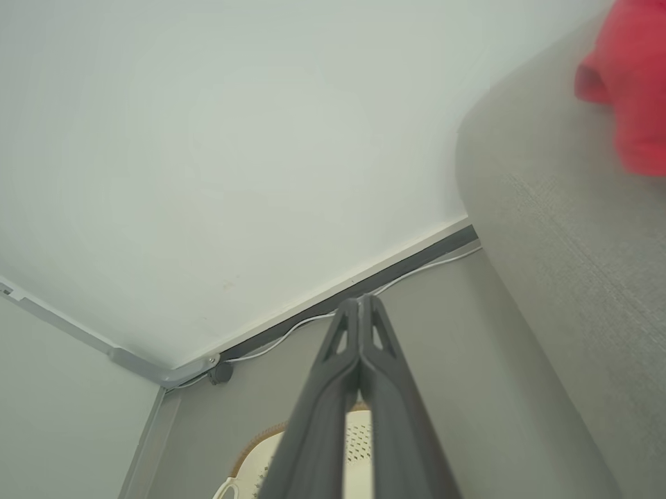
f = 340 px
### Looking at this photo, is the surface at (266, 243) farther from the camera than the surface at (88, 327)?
no

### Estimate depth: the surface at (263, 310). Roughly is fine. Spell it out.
eighty-eight centimetres

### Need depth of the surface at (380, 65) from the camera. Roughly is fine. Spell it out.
fifty-three centimetres

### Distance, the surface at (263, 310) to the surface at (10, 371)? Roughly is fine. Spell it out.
fifty-one centimetres

